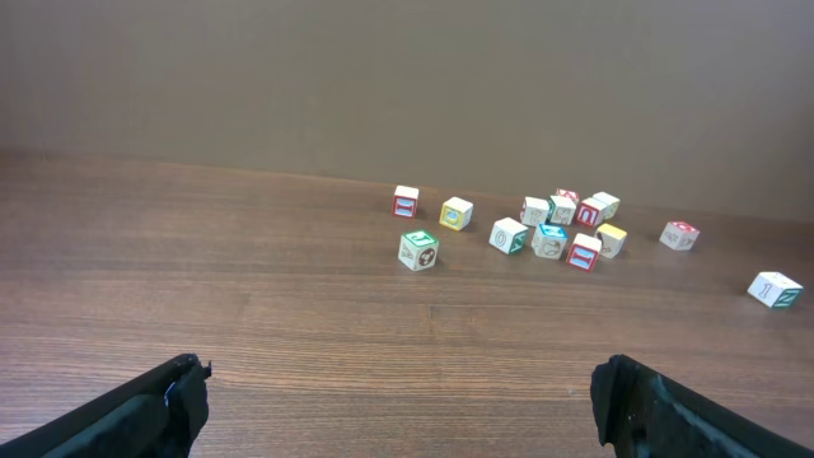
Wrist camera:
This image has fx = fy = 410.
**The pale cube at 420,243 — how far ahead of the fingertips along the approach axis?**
about 307 mm

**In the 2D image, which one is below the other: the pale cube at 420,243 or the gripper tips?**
the gripper tips

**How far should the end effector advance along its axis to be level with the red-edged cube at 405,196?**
about 420 mm

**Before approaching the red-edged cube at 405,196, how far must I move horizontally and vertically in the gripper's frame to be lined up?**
4 mm left, then 121 mm down

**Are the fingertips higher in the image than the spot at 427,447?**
yes

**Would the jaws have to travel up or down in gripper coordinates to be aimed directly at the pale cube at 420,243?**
down

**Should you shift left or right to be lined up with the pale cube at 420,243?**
right

